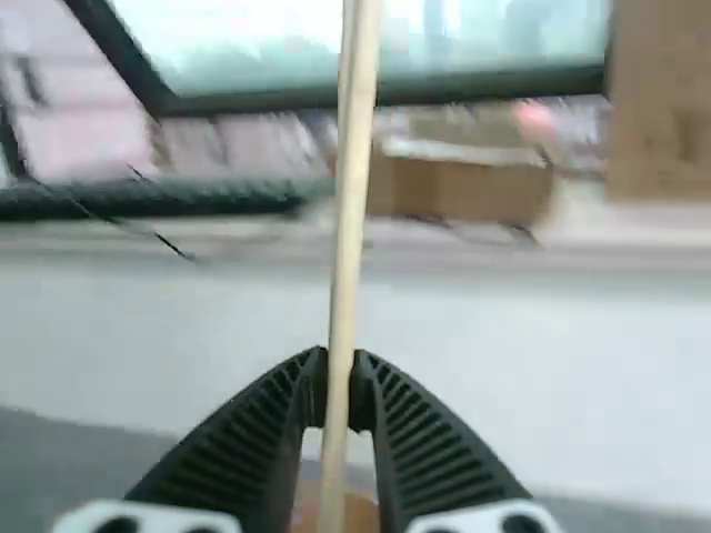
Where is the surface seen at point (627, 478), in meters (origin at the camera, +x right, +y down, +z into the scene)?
(0.233, 0.191, 0.454)

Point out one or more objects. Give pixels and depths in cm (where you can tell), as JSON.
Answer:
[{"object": "bright window", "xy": [246, 33]}, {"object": "brown cardboard box", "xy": [467, 189], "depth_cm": 38.8}, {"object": "tan panel", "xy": [661, 100], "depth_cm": 38.4}, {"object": "plain white wall", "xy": [578, 368], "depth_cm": 43.3}]

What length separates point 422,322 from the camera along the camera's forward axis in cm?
45.9

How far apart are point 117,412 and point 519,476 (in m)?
0.47

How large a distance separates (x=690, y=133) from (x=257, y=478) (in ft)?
1.40

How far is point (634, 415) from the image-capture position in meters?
0.43

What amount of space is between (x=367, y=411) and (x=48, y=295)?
0.59 meters

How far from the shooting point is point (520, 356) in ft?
1.46

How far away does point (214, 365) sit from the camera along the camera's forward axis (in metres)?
0.55

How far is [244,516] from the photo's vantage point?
0.08 metres

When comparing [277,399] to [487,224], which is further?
[487,224]

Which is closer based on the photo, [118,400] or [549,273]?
[549,273]

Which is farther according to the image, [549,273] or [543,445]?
[543,445]

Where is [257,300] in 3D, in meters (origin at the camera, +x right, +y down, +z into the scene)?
(-0.112, 0.034, 0.503)

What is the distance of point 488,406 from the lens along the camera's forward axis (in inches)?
18.52

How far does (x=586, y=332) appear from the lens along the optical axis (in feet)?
1.38

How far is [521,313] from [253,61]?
374mm

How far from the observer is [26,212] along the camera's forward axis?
1.647 feet
